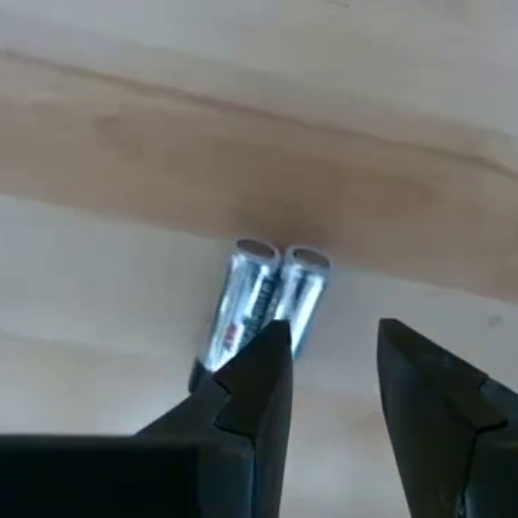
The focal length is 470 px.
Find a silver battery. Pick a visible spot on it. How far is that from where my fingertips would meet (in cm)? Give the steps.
Where the fingertips would meet: at (331, 344), depth ≈ 10.9 cm
Silver battery: at (307, 265), depth ≈ 12.0 cm
Ahead = object depth - fingertip depth = 12.0 - 10.9 = 1.1 cm
Right of the fingertips ≈ -0.5 cm
Down from the fingertips ≈ -1.8 cm
Total distance = √(ahead² + right² + down²) = √(1.1² + (-0.5)² + (-1.8)²) = 2.2 cm
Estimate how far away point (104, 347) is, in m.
0.144
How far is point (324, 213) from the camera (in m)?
0.123
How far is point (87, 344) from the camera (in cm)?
14.4
